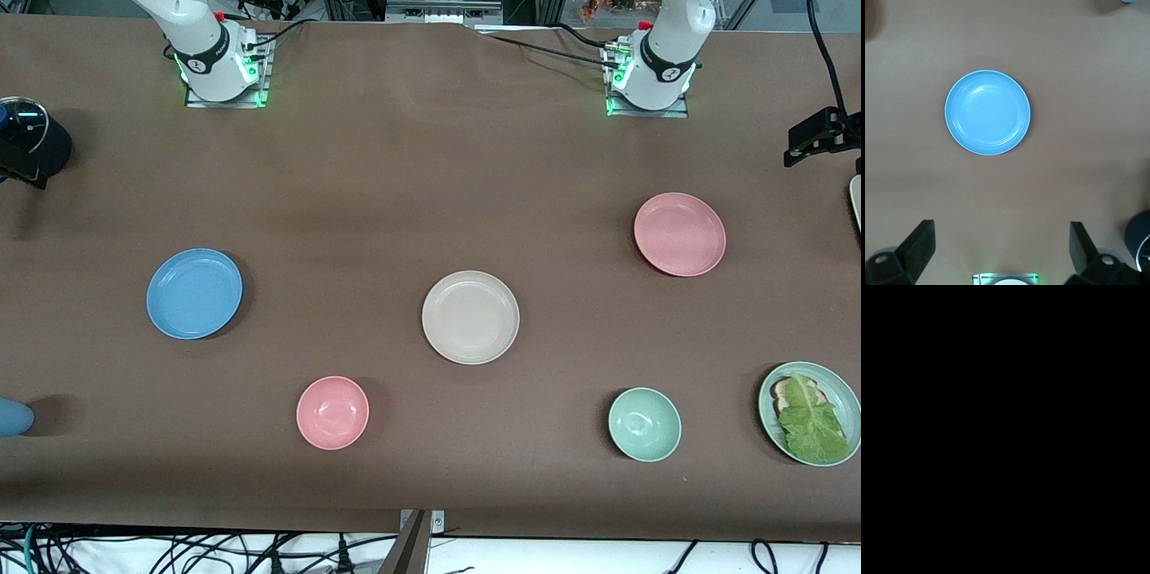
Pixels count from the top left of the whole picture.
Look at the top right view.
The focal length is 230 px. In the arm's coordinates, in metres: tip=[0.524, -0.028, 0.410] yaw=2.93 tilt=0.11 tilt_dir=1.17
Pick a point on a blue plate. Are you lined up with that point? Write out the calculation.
Blue plate: at (988, 113)
Where the gripper would land: (1017, 130)
Gap right in the image: about -0.069 m
Gap up in the image: about 0.041 m
Image right, in the arm's axes = (cos(yaw), sin(yaw)) = (cos(2.93), sin(2.93)) = (-0.978, 0.210)
Image up, in the arm's axes = (-sin(yaw), cos(yaw)) = (-0.210, -0.978)
Move = gap right * image right + gap up * image up = -0.069 * (-0.978, 0.210) + 0.041 * (-0.210, -0.978) = (0.059, -0.055) m
Goal = tip + move = (0.524, -0.028) + (0.059, -0.055) = (0.583, -0.083) m
Distance to move = sqrt(0.059^2 + (-0.055)^2) = 0.081 m
Lined up (within 0.02 m)? 0.081 >= 0.02, so no
